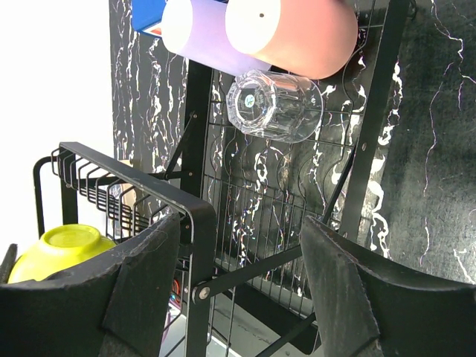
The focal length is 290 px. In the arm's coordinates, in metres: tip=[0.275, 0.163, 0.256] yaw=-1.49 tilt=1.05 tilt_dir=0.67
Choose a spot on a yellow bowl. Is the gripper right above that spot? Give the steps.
Yellow bowl: pixel (68, 245)
Spot straight below the gripper: (392, 187)
Offset right in the image ≈ -0.201 m
Offset up in the image ≈ -0.047 m
Image right, in the arm's axes = (cos(yaw), sin(yaw)) = (cos(-1.49), sin(-1.49)) = (0.081, -0.997)
Image up, in the arm's axes = (-sin(yaw), cos(yaw)) = (0.997, 0.081)
Move = offset right × image right + offset up × image up = -0.201 × (0.081, -0.997) + (-0.047) × (0.997, 0.081) = (-0.063, 0.197) m
Goal = tip + move = (0.275, 0.163) + (-0.063, 0.197) = (0.212, 0.360) m
Distance to move = √((-0.063)² + 0.197²) = 0.207 m
Lined up (within 0.02 m)? 0.207 ≥ 0.02, so no
